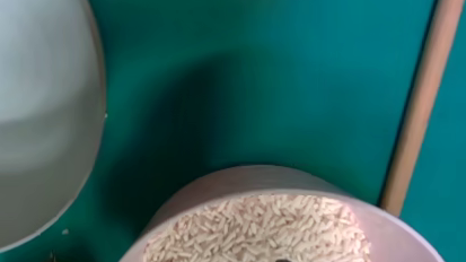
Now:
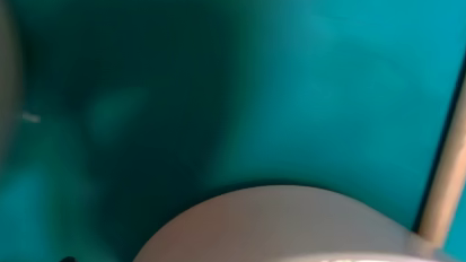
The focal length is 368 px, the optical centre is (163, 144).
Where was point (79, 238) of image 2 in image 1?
[121, 210]
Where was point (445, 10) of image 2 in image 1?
[392, 44]
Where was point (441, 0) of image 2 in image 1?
[389, 37]
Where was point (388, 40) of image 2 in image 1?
[353, 64]
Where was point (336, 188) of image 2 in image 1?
[319, 174]
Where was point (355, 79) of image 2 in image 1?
[330, 92]
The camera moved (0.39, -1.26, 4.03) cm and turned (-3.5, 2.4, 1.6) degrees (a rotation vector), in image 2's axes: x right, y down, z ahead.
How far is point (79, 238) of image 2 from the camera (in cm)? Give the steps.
Same point in image 1: (121, 210)
Lens distortion: small
With the camera's turn undone = (121, 210) rotated by (3.5, -2.4, -1.6) degrees = (107, 189)
Parallax in y = 189 - 238 = -49 px
Pixels from centre = 189 - 144 = 45 px
Depth = (focal length × move down - pixels from centre × move ahead) / parallax = (368 × (-1.26) - 45 × 4.03) / (-49) = (-463.68 - 181.35) / (-49) = -645.03 / (-49) = 13.2 cm
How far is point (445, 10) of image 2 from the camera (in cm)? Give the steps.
Same point in image 1: (392, 44)
Lens distortion: small
With the camera's turn undone = (392, 44) rotated by (3.5, -2.4, -1.6) degrees = (372, 16)
Parallax in x = 372 - 445 = -73 px
Pixels from centre = 372 - 163 = 209 px
Depth = (focal length × move right - pixels from centre × move ahead) / parallax = (368 × 0.39 - 209 × 4.03) / (-73) = (143.52 - 842.27) / (-73) = -698.75 / (-73) = 9.6 cm
